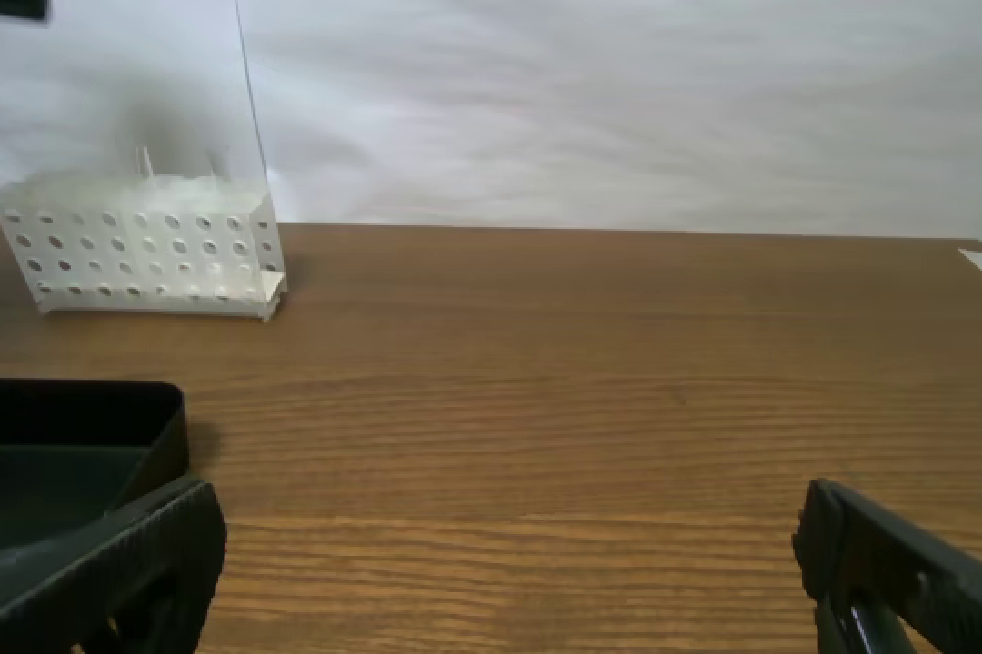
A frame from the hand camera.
Q: Which side should I shove the rack seen at column 144, row 246 from, right or left, so it slides out of the frame across the more distant side edge?
A: left
Q: Would the tray seen at column 39, row 455 get closer to the centre if the camera's view shifted right?
A: no
